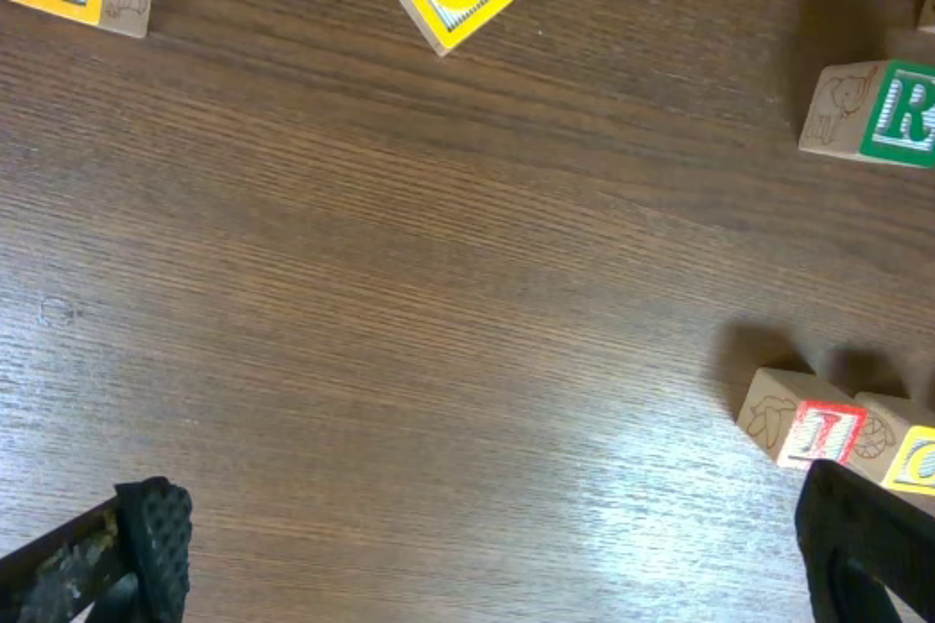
In the wrist camera image, what side-to-side and up-down translation aligns the tool tip with the block near <887, 102>?
(1) left by 13 centimetres and down by 5 centimetres
(2) right by 13 centimetres and up by 5 centimetres
(3) right by 13 centimetres and down by 5 centimetres
(4) left by 13 centimetres and up by 5 centimetres
2
Tell me the distance from the camera to the block near <887, 102>.
(1) 19 centimetres
(2) 9 centimetres
1
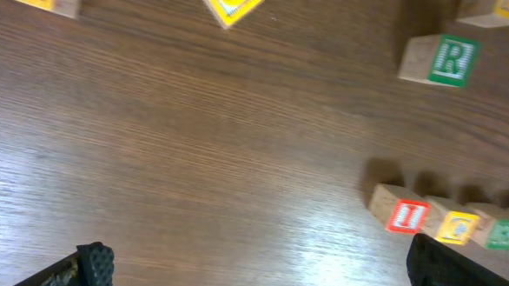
In the wrist camera image, what side-to-side and up-down translation aligns the tool tip with the block near <440, 55>?
(1) right by 13 centimetres and down by 5 centimetres
(2) left by 13 centimetres and up by 5 centimetres
(3) right by 13 centimetres and up by 5 centimetres
(4) left by 13 centimetres and down by 5 centimetres
3
Tell me the distance from the camera to the block near <440, 55>.
(1) 19 centimetres
(2) 57 centimetres
(3) 33 centimetres
(4) 100 centimetres
1
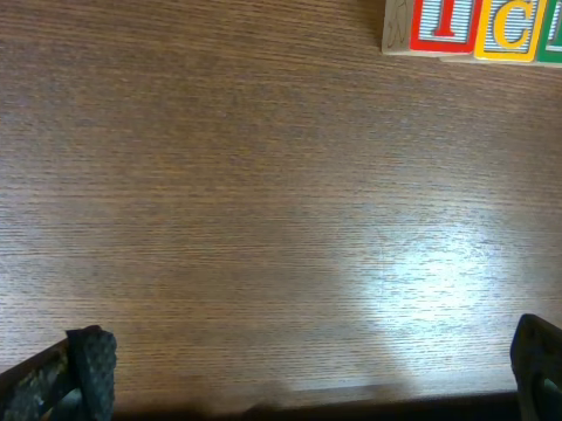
In the wrist camera image, what side-to-side and up-down translation aligns the tool tip with the block near <430, 25>?
(1) right by 5 centimetres and up by 7 centimetres
(2) right by 5 centimetres and down by 7 centimetres
(3) left by 5 centimetres and up by 7 centimetres
(4) left by 5 centimetres and down by 7 centimetres
1
Tell me the distance from the camera to the block near <430, 25>.
(1) 16 centimetres
(2) 30 centimetres
1
